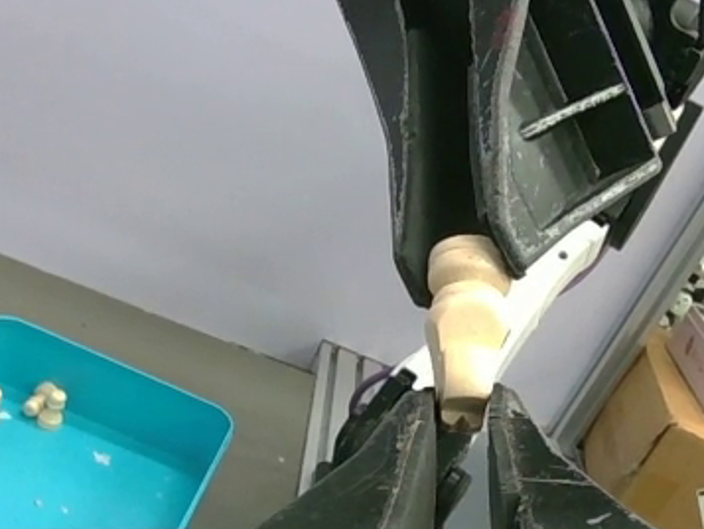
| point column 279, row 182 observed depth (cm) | 76.9 |
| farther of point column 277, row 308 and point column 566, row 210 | point column 277, row 308 |
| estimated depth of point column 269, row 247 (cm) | 79.5 |
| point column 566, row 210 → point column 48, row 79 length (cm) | 66.6 |
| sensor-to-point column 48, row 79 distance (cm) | 74.1 |
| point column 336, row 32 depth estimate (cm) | 71.0 |
